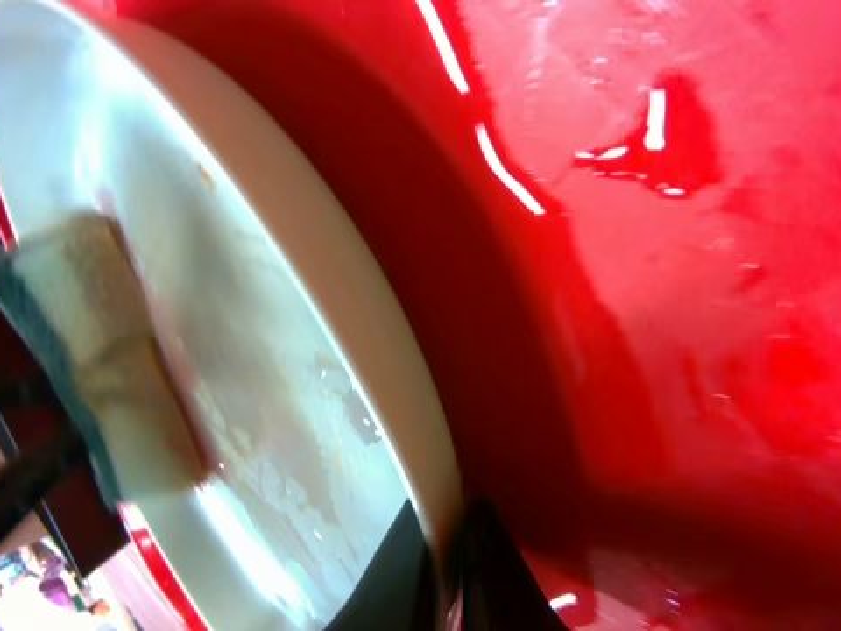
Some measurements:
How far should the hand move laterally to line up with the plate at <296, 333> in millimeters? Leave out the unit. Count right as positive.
-30
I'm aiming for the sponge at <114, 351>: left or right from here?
left
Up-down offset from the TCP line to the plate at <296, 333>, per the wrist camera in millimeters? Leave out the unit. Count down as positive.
-20
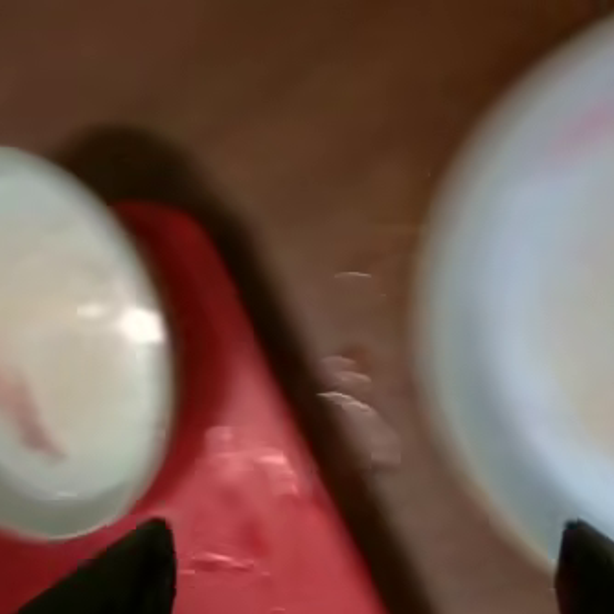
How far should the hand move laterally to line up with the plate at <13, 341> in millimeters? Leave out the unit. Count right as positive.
-176
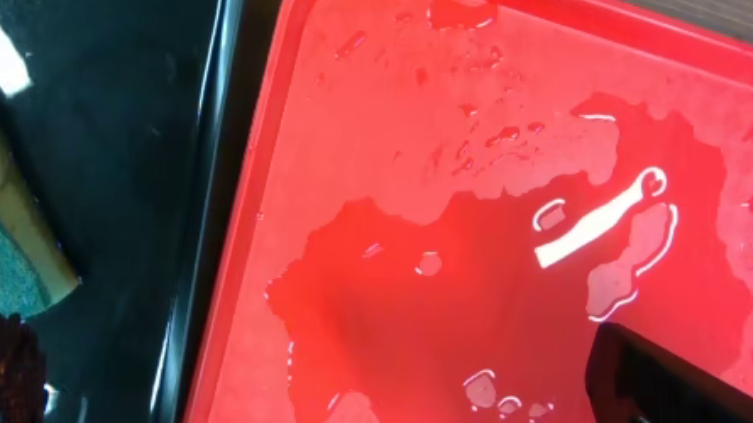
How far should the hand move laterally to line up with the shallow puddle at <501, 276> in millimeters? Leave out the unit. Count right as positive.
95
